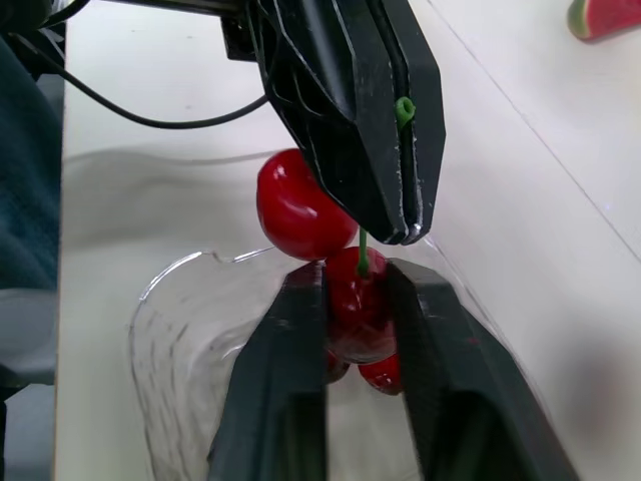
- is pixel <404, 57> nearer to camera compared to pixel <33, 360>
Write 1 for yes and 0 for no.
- 1
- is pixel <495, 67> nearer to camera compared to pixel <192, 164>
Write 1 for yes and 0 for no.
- 0
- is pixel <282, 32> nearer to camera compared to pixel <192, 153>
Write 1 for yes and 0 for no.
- 1
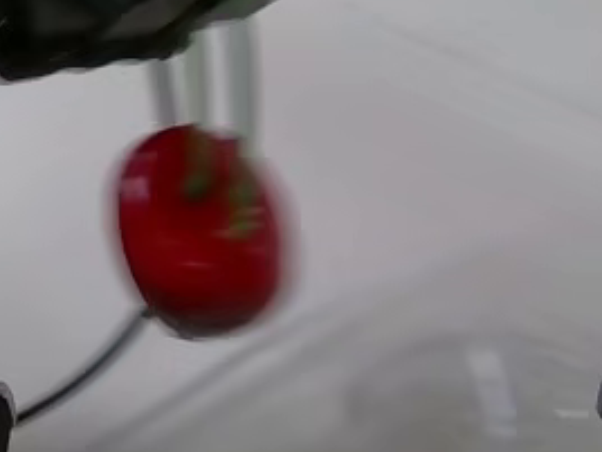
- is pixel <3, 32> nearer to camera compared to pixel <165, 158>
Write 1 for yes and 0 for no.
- 0
